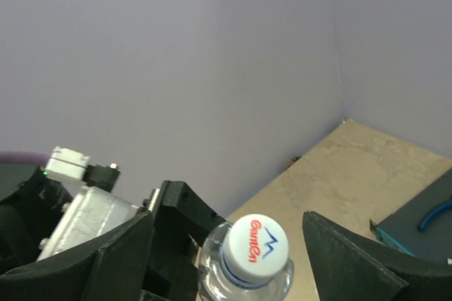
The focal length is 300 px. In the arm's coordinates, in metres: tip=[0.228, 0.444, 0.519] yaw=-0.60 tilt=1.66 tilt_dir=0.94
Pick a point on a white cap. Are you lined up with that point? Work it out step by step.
White cap: at (254, 248)
Spot straight below the gripper: (231, 228)
Offset right in the picture ≈ 0.010 m
Offset up in the picture ≈ -0.010 m
Picture right, in the arm's axes = (cos(yaw), sin(yaw)) = (cos(-0.60), sin(-0.60)) = (0.825, -0.565)
Picture up, in the arm's axes = (-sin(yaw), cos(yaw)) = (0.565, 0.825)
Move = offset right × picture right + offset up × picture up = 0.010 × (0.825, -0.565) + (-0.010) × (0.565, 0.825) = (0.003, -0.014) m
Goal = tip + move = (0.228, 0.444) + (0.003, -0.014) = (0.231, 0.430) m
Length of the move = √(0.003² + (-0.014)²) = 0.014 m
Lined up (within 0.02 m)? 0.014 < 0.02, so yes
